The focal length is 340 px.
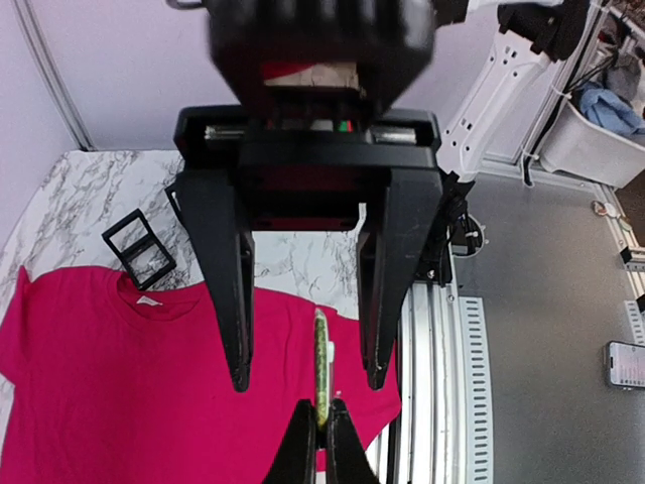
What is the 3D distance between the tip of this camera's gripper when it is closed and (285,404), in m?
0.317

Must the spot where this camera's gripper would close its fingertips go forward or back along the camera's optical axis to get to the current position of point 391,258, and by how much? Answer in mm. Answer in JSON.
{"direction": "forward", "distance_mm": 21}

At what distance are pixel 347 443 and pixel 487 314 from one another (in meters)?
0.461

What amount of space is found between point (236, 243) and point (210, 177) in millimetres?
23

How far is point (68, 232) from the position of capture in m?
0.508

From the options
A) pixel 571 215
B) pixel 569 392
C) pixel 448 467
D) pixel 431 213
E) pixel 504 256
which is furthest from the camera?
pixel 571 215

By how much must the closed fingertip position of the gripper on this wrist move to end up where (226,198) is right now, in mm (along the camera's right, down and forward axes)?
(-31, -65, 17)

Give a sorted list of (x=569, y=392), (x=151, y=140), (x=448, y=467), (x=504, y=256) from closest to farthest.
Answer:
(x=448, y=467)
(x=569, y=392)
(x=504, y=256)
(x=151, y=140)

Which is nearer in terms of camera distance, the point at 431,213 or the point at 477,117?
the point at 431,213

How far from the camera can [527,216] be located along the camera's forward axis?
0.568 metres

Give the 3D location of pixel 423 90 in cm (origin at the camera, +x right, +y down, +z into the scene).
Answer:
(18.8, -26.5, 56.4)

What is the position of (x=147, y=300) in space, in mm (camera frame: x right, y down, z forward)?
(-221, 82, 400)

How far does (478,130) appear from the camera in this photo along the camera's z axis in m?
0.366

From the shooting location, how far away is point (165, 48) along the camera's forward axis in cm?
52.2

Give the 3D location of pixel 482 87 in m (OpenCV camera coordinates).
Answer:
(0.189, -0.174, 0.343)

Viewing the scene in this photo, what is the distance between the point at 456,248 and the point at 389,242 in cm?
45.4

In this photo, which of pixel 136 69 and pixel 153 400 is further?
pixel 136 69

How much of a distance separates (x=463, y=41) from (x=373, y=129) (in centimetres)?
50.3

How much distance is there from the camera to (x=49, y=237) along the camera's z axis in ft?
1.644

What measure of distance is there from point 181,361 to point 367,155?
388mm

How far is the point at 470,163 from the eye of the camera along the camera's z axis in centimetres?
39.0

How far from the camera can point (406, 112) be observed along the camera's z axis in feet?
0.393

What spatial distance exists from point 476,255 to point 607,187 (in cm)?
49.2

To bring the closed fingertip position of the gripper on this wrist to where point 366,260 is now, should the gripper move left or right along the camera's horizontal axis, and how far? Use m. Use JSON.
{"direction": "right", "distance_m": 0.020}

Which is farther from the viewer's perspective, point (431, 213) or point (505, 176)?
point (505, 176)

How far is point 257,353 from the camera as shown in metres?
0.408

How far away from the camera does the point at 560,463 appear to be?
322mm
